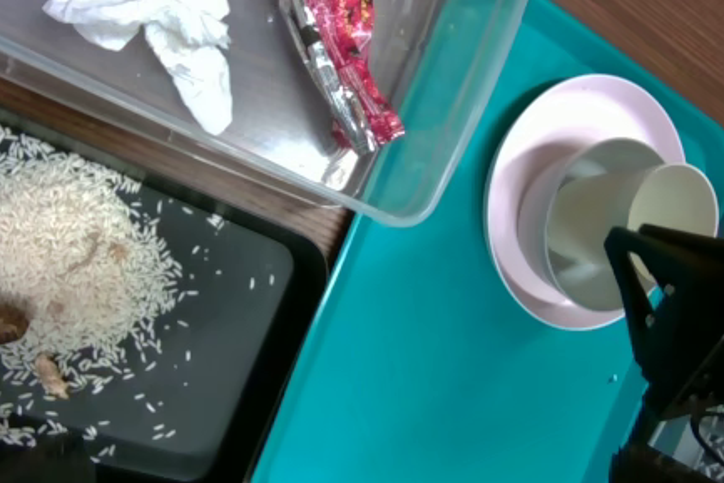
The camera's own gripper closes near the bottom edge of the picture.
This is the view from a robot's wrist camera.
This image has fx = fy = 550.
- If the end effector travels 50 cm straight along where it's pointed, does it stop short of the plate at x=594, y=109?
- nope
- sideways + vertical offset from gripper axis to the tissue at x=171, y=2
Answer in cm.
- You'd move 8.6 cm to the left and 7.5 cm up.
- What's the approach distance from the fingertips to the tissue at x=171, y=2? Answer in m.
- About 0.214 m.
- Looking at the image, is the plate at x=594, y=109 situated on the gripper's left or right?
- I'd say right.
